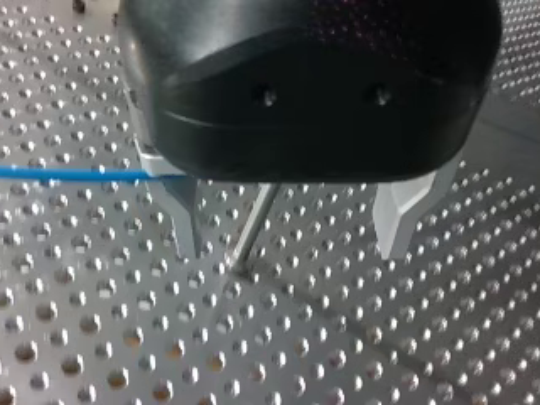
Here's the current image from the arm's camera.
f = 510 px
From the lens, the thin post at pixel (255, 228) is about 25.6 centimeters away.
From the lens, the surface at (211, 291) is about 26.2 centimeters away.
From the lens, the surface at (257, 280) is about 27.5 centimeters away.
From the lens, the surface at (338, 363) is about 25.8 centimeters away.
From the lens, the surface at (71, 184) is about 27.7 centimeters away.
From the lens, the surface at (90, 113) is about 31.7 centimeters away.
